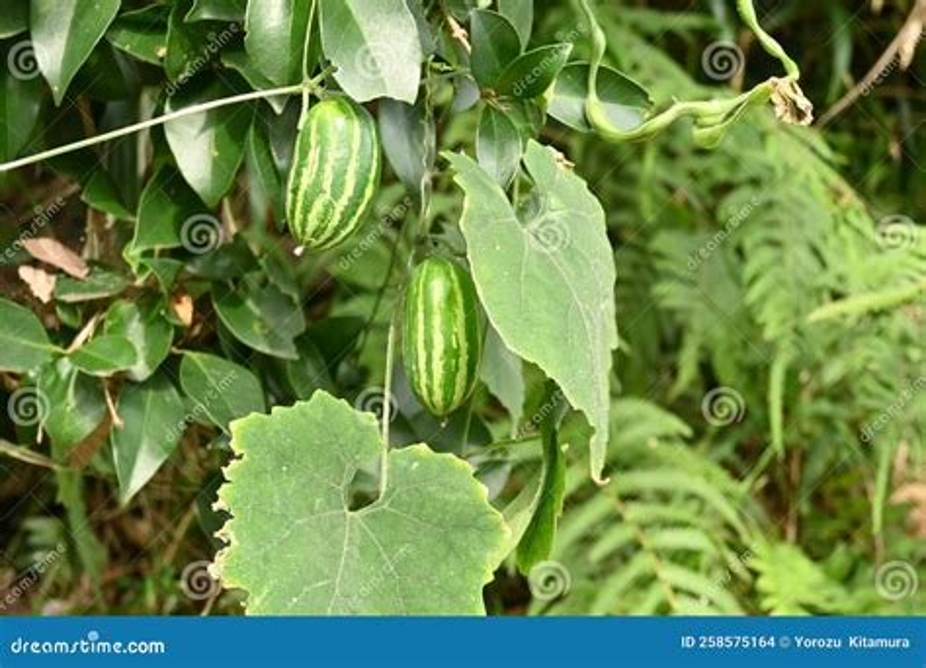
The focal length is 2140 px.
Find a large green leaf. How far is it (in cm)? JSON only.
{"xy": [547, 278], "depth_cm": 76.1}
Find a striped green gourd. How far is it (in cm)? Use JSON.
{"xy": [442, 334], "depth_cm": 79.1}
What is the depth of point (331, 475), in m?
0.771
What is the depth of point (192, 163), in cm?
84.9
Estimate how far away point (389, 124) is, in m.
0.838
